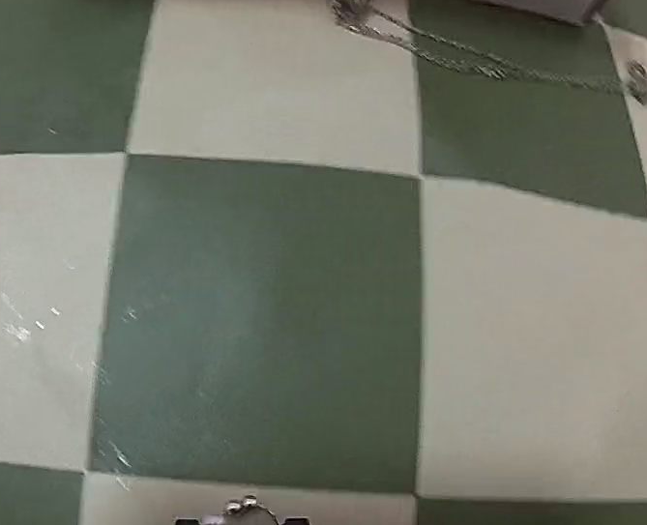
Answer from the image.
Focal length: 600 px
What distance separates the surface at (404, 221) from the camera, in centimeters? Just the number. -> 15
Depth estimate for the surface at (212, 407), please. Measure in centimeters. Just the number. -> 13
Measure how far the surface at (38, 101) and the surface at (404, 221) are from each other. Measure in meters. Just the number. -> 0.10
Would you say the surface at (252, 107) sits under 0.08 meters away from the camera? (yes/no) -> no
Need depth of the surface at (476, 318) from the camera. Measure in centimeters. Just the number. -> 14
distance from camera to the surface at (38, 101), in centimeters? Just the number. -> 15
